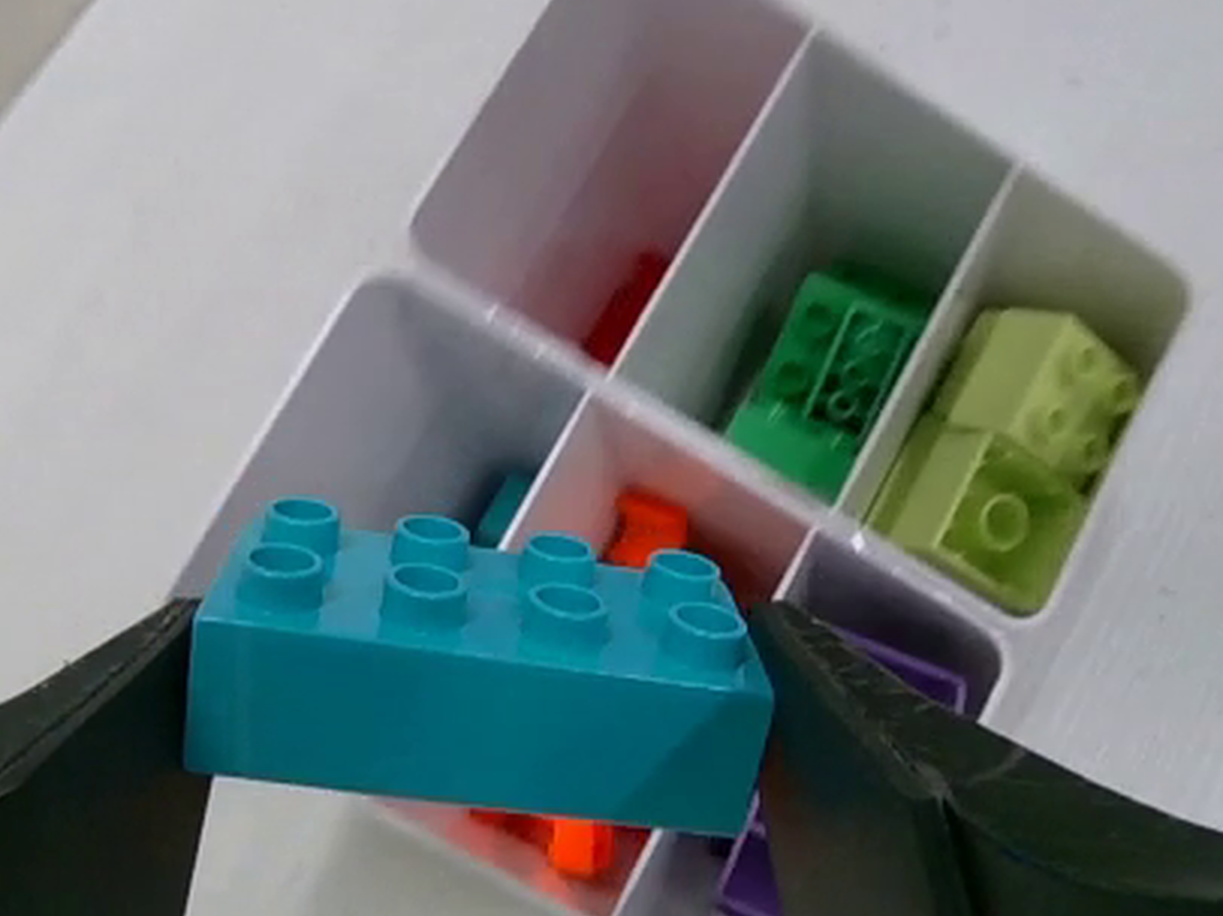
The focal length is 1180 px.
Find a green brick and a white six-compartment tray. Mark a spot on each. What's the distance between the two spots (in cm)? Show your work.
Green brick: at (1031, 378), depth ~ 26.9 cm
White six-compartment tray: at (676, 119), depth ~ 30.7 cm
Difference across the image ~ 10.5 cm
Depth difference = 30.7 - 26.9 = 3.8 cm
Total distance = sqrt(difference across the image**2 + depth difference**2) = sqrt(10.5**2 + 3.8**2) = 11.2 cm
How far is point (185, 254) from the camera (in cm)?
41.3
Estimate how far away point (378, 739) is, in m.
0.13
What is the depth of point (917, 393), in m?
0.27
